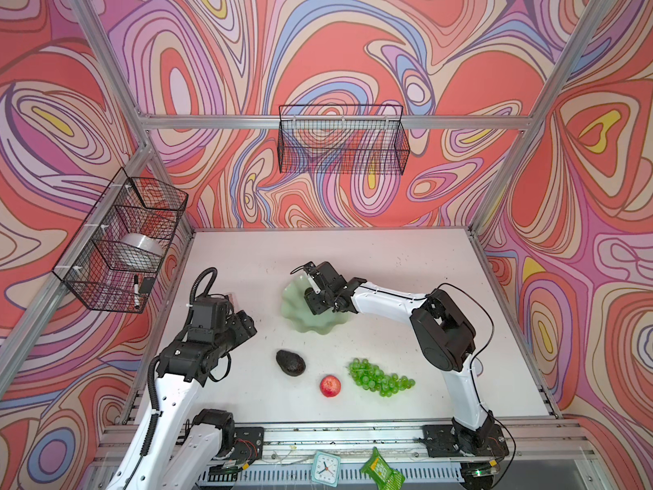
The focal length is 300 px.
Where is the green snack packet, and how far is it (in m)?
(375, 463), 0.712 m
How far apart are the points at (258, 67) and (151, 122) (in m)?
0.361
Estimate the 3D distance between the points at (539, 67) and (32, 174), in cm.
125.7
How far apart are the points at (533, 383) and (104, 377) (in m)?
1.171
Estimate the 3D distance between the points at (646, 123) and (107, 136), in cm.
125.0
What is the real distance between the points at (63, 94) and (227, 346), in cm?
66.4
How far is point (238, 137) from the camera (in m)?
0.979
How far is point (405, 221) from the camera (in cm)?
126.9
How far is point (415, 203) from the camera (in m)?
1.194
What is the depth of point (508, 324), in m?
0.976
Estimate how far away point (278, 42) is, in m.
0.789
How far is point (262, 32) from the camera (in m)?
0.775
